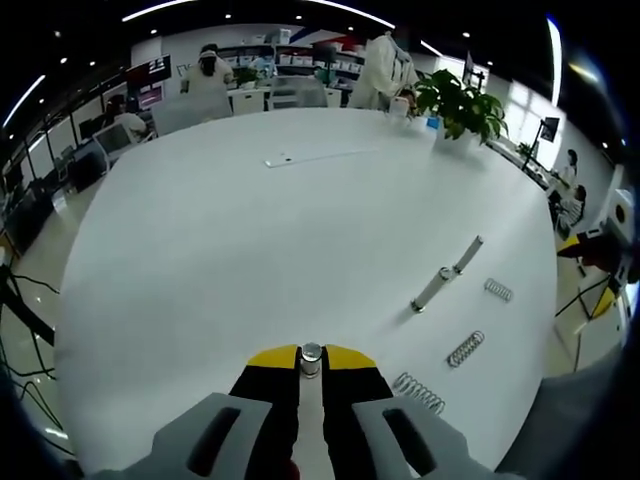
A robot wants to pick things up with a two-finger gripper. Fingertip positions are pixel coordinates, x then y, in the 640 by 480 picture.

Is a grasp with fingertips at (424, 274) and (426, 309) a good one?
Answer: Yes

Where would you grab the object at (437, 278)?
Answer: [[417, 278], [442, 306]]

